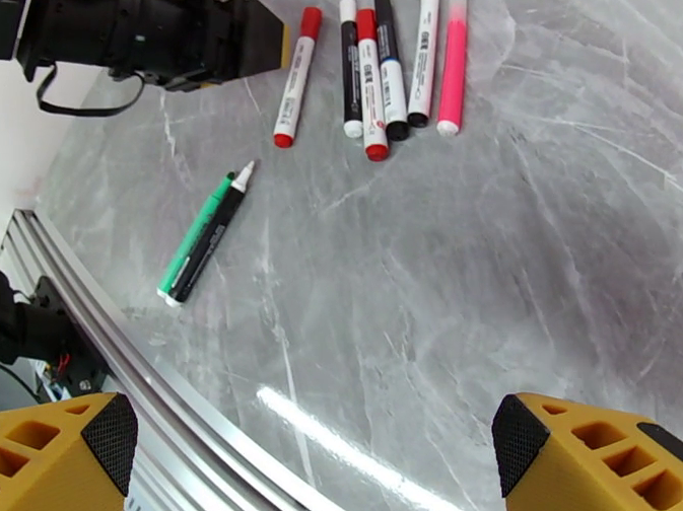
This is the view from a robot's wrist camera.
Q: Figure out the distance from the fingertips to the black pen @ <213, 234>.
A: 0.270m
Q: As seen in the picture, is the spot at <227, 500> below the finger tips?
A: yes
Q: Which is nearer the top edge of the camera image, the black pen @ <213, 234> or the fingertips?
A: the black pen @ <213, 234>
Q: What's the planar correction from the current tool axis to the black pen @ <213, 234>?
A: 0.083m to the left, 0.090m down
